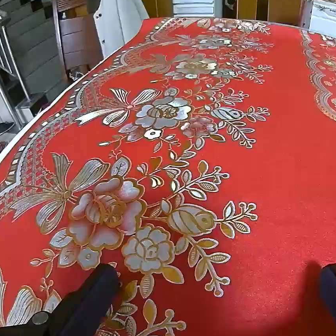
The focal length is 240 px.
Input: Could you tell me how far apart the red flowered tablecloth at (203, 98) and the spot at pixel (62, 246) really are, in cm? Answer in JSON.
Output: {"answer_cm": 16.9}
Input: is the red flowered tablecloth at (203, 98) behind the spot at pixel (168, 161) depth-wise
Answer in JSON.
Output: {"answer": true}
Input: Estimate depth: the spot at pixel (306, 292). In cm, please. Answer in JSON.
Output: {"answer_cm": 9.0}
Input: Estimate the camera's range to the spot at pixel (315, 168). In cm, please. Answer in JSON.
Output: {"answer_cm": 14.1}
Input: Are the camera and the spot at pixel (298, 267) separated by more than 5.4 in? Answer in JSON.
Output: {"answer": false}
